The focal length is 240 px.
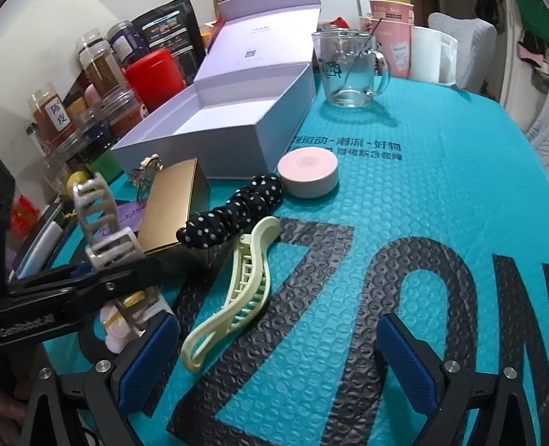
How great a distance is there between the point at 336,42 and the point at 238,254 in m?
0.27

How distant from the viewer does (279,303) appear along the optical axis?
0.464ft

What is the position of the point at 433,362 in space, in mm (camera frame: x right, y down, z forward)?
(56, 48, 60)

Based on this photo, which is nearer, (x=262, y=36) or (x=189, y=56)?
(x=262, y=36)

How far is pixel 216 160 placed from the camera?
22.2 centimetres

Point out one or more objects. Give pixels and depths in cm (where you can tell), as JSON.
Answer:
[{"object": "teal bubble mat", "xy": [420, 211], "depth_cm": 16.3}, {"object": "pink round case", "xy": [308, 169], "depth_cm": 18.5}, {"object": "black dotted scrunchie", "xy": [240, 211], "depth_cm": 16.5}, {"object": "glass mug", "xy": [347, 70]}, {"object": "gold box", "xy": [173, 207], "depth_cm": 16.7}]

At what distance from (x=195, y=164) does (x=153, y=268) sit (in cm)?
10.2

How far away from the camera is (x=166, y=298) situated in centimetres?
16.0

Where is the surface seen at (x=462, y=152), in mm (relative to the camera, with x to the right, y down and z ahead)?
(204, -83, 196)

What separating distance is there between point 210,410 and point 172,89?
18.37 inches

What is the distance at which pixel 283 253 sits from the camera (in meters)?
0.17

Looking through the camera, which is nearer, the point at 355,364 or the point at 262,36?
the point at 355,364

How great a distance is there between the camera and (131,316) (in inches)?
4.87

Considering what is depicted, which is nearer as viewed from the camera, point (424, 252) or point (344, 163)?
point (424, 252)

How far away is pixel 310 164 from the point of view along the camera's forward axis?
0.623ft

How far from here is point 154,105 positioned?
367mm

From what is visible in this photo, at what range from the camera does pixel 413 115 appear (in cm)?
26.0

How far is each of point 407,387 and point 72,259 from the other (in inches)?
13.42
